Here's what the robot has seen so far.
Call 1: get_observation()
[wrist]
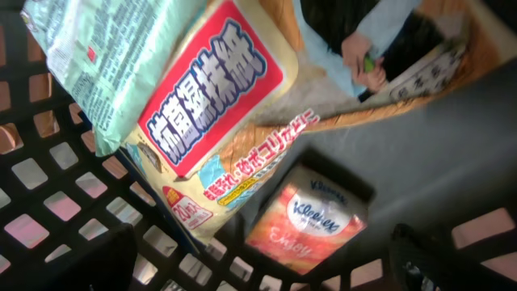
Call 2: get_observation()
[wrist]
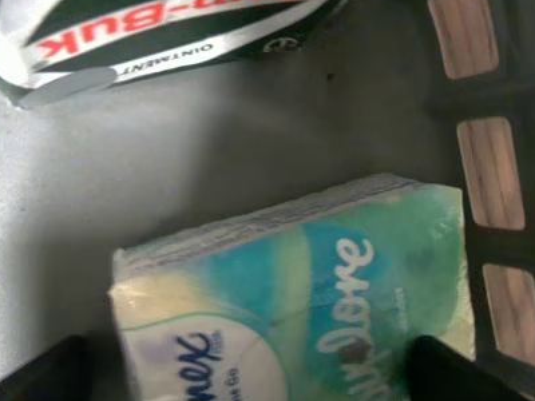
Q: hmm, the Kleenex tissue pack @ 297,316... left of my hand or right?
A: right
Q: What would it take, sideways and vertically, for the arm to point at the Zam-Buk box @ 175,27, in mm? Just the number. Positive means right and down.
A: -10, -68
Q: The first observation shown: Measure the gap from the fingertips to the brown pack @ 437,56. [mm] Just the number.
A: 86
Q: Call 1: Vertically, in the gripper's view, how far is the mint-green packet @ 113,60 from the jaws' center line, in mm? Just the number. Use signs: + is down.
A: -57
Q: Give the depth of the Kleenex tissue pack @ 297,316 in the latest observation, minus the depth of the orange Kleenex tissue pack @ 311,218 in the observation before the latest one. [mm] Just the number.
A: -75
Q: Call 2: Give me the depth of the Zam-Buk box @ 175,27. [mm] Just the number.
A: 69
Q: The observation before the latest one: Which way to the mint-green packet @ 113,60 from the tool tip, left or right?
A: left
